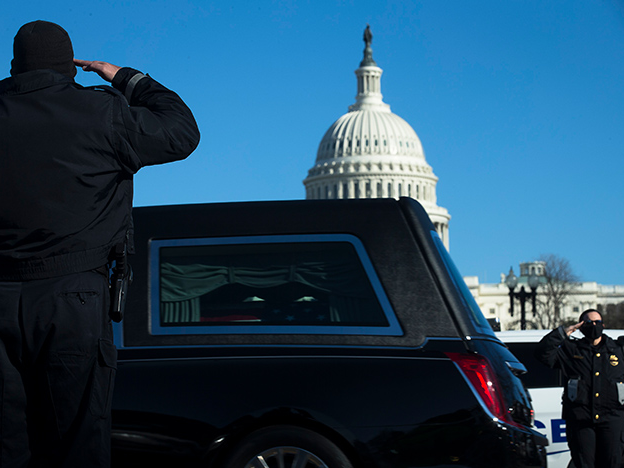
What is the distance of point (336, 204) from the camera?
3.94 metres

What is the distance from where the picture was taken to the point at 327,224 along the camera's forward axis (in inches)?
153

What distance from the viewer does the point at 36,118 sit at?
2.52m

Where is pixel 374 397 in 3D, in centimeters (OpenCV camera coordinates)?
(23, 60, 353)

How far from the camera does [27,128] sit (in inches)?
98.9

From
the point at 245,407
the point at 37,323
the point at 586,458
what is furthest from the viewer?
the point at 586,458

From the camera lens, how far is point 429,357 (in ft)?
11.8

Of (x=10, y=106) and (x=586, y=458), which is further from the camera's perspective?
(x=586, y=458)

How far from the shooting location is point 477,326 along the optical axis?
3.79 meters

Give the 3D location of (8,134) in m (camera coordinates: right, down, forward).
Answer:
(-0.79, -0.26, 2.51)

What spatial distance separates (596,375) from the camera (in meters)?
7.18

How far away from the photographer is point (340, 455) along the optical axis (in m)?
3.48

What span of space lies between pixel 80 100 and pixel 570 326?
19.8 ft

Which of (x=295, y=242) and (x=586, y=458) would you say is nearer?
(x=295, y=242)

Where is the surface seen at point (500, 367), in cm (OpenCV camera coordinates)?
(72, 51, 367)

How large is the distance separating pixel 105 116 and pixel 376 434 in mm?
1585

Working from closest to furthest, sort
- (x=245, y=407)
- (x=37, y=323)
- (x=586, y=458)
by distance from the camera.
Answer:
(x=37, y=323)
(x=245, y=407)
(x=586, y=458)

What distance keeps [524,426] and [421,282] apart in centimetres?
66

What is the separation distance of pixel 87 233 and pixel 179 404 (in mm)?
1206

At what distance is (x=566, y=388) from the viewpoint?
7.24 m

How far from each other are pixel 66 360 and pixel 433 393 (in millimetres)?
1569

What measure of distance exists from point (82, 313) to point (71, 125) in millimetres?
496
